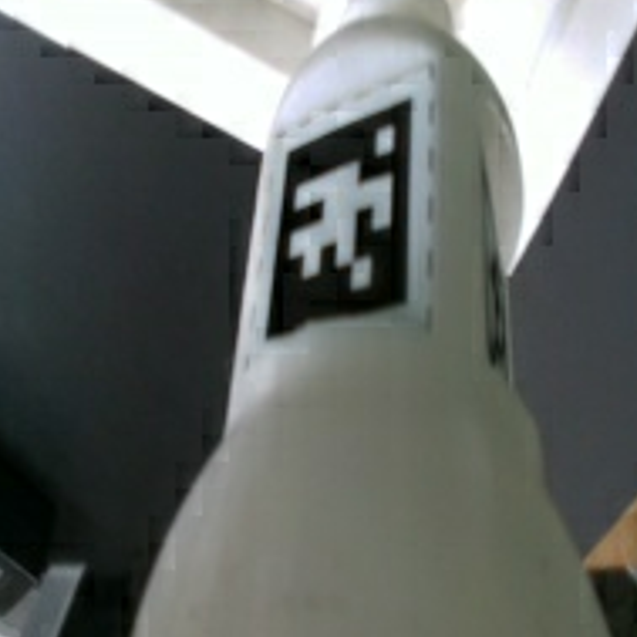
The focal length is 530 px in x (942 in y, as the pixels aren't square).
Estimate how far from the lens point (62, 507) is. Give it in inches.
13.9 inches

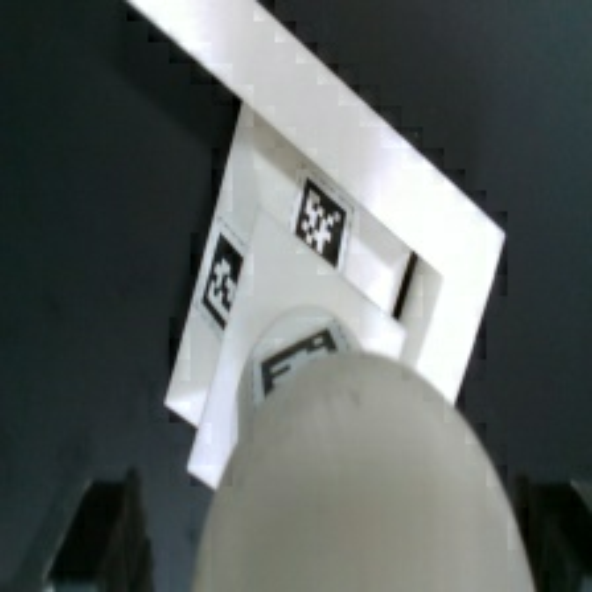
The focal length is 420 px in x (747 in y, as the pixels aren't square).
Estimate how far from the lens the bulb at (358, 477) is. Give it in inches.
2.4 inches

